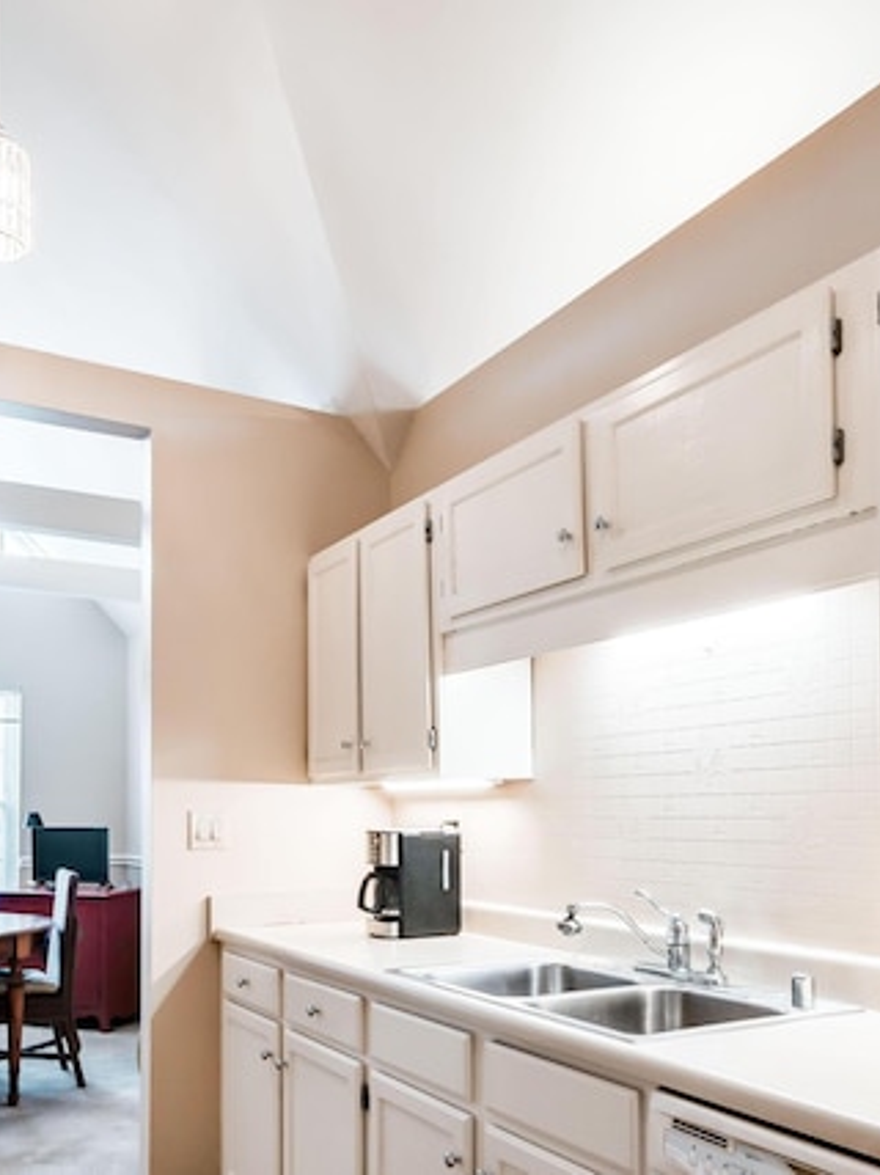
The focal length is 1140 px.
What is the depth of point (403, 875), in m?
3.117
